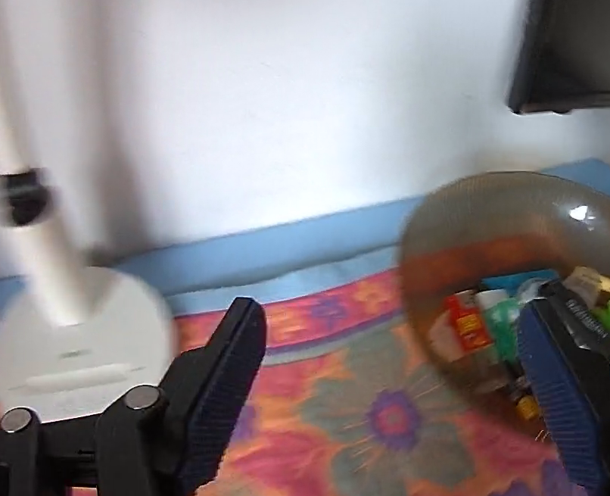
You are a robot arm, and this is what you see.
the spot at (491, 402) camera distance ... 282 millimeters
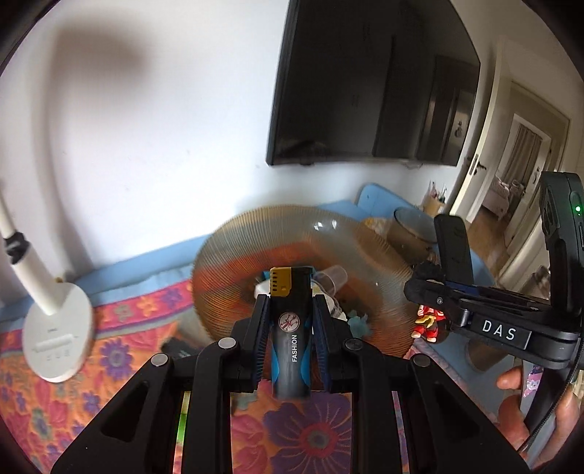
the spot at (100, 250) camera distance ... 264 millimeters
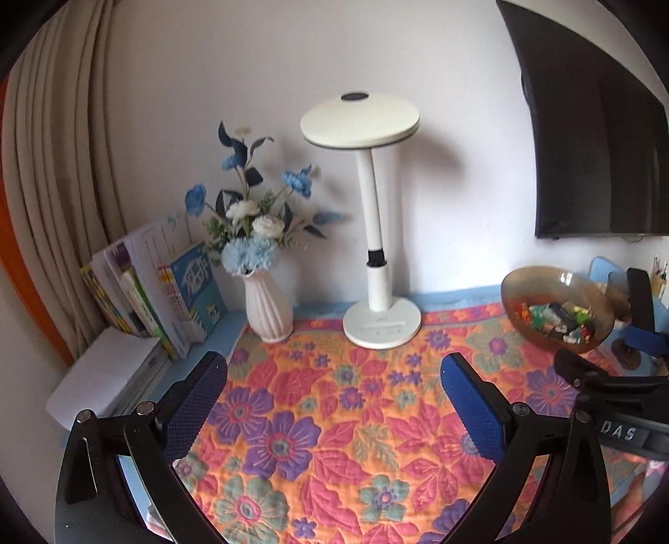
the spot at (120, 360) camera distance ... 385 millimeters
